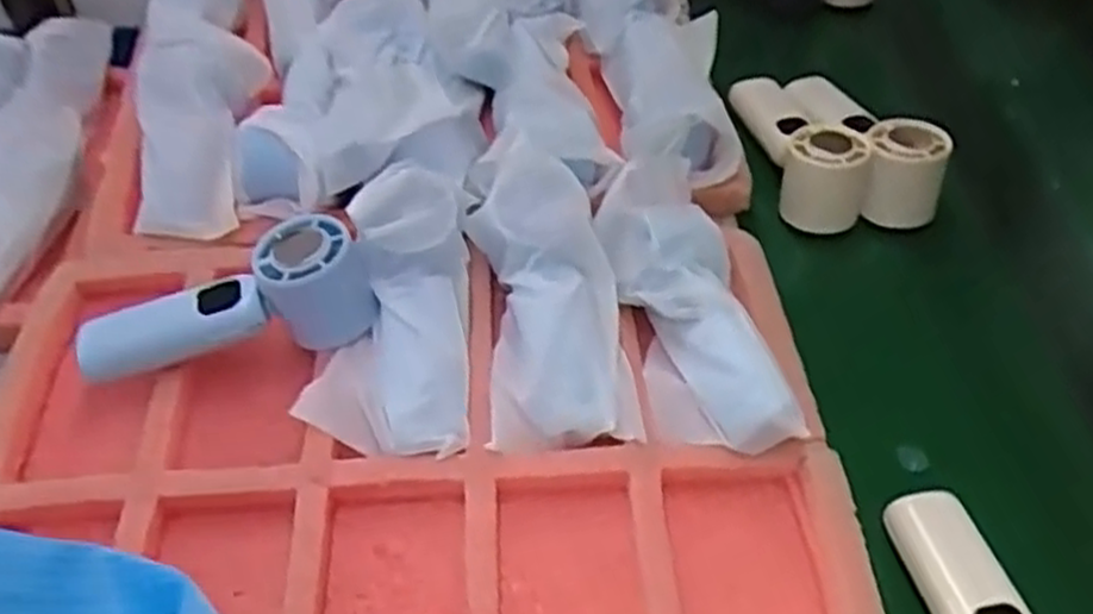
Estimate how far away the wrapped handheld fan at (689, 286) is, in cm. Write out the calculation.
Edges: (629, 160), (758, 453)
Physical size ≈ 17.8 cm
Size in the image = √((758 − 629)² + (453 − 160)²) = 320 px
Focal length ≈ 910 px
Distance = focal length × physical size / size in the image = 910 × 17.8 / 320 = 50.6 cm
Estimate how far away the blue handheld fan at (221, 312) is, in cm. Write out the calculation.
Edges: (76, 360), (366, 264)
Physical size ≈ 16.7 cm
Size in the image = √((366 − 76)² + (360 − 264)²) = 305 px
Distance = focal length × physical size / size in the image = 910 × 16.7 / 305 = 49.8 cm
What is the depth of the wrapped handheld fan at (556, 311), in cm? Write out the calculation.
Edges: (522, 134), (558, 448)
Physical size ≈ 17.6 cm
Size in the image = √((558 − 522)² + (448 − 134)²) = 316 px
Distance = focal length × physical size / size in the image = 910 × 17.6 / 316 = 50.7 cm
